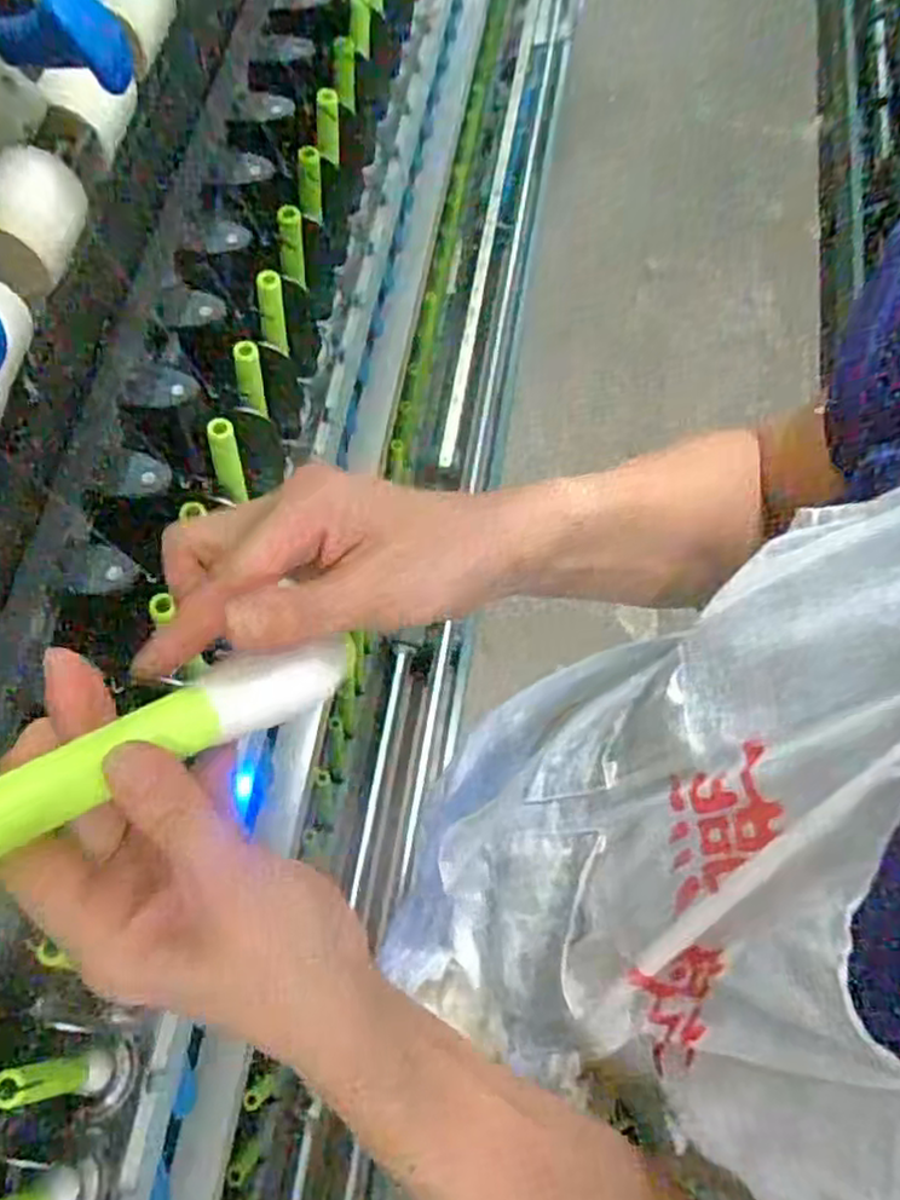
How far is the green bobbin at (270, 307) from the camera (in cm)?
65.1
